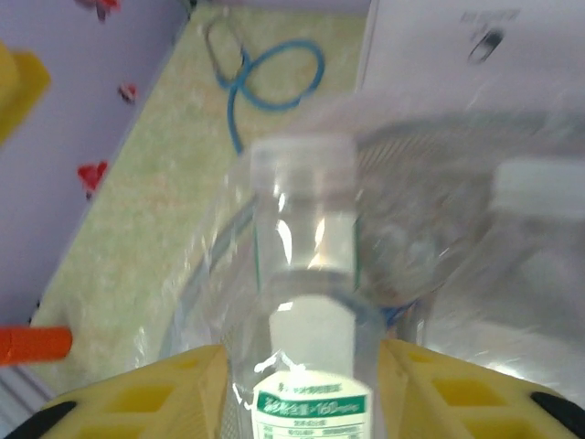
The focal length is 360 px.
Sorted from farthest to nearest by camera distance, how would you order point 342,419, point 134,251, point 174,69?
point 174,69
point 134,251
point 342,419

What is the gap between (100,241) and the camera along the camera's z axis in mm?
590

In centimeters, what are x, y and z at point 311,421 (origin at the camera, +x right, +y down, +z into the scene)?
(0.6, 7.2, 12.6)

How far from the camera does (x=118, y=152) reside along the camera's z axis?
0.711 m

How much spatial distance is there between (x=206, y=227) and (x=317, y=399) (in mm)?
419

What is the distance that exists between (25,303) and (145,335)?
31.6 centimetres

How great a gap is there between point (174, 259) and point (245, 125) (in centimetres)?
22.9

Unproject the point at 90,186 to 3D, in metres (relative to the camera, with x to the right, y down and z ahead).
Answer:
(-0.398, -0.066, 0.689)

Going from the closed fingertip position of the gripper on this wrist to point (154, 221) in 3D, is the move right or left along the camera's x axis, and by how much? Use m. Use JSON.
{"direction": "left", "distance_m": 0.224}

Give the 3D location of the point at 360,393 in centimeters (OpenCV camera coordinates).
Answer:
(2.3, 6.2, 12.7)

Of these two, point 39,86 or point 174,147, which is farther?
point 174,147

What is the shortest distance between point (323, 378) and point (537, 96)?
1.107 feet

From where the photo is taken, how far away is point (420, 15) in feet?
1.285

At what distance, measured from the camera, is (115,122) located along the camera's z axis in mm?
692

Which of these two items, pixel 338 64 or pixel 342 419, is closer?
pixel 342 419

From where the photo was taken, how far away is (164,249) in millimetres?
538

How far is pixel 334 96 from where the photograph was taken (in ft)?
1.662

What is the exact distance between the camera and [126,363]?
503 mm

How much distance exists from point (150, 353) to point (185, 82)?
449 millimetres

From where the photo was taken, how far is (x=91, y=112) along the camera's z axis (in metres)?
0.648

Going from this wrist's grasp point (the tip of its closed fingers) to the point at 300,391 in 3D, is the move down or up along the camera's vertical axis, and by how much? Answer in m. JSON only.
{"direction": "down", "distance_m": 0.025}

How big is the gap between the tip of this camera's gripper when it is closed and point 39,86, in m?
0.171

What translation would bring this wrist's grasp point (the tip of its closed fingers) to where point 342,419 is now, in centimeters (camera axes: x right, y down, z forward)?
(1.5, 3.5, 3.3)

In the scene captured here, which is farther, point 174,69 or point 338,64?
point 174,69

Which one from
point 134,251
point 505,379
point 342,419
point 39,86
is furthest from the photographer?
point 134,251

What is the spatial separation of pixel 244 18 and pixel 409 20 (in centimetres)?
34.0

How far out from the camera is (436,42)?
375mm
